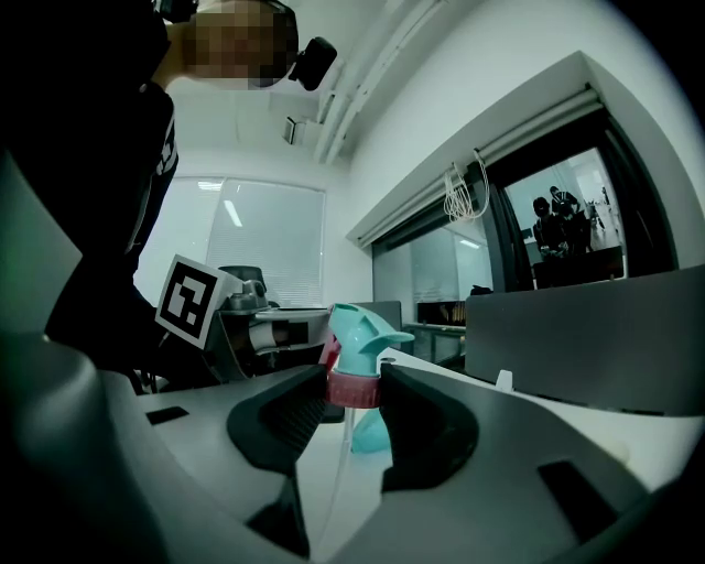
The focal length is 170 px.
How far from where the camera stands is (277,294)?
1584mm

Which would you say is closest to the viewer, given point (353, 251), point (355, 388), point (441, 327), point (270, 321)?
point (355, 388)

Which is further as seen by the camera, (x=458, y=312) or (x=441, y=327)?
(x=441, y=327)

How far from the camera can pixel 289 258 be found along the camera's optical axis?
1.644m

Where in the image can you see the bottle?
(372,431)

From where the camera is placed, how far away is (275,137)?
5.244ft

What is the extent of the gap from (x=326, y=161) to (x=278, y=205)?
838 mm

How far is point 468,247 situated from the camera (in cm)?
97.8

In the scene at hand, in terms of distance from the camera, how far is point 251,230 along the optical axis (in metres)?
1.509

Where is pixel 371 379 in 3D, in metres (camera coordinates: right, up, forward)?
(0.010, -0.055, 0.087)

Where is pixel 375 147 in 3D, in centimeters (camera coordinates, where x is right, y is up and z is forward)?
(19.5, 124.7, 127.3)

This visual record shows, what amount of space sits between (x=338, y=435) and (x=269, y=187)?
2094 millimetres

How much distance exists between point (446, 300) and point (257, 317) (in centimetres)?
134.3

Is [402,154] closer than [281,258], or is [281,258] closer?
[402,154]

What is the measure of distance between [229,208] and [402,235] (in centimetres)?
182.3

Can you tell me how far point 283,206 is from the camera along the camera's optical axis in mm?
1637

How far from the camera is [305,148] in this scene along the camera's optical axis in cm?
173.1

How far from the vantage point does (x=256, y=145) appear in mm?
1507
